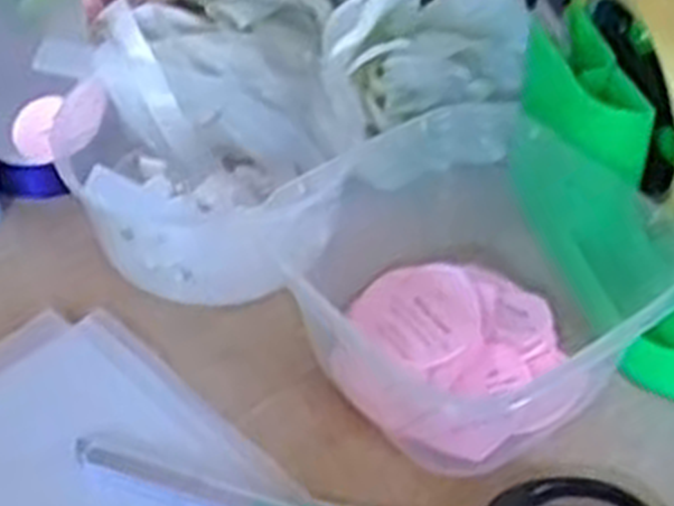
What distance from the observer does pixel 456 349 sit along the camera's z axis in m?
0.442

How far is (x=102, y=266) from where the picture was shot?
484 millimetres

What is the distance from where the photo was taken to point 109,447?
427mm

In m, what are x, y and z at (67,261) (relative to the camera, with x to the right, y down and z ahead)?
(-0.104, 0.003, 0.489)

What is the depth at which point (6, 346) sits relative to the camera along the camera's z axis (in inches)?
18.14

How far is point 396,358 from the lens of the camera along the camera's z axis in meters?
0.443

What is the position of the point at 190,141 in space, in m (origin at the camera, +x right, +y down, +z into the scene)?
(-0.059, -0.044, 0.511)

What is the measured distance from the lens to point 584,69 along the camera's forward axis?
0.468 meters

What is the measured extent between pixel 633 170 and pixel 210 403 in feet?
0.546

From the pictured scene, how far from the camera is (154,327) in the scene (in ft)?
1.534

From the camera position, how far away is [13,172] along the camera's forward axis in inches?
20.06

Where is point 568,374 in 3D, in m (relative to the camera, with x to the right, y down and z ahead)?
(0.078, 0.042, 0.441)

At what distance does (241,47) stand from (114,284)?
0.113 meters

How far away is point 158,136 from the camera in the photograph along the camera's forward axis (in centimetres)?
50.9
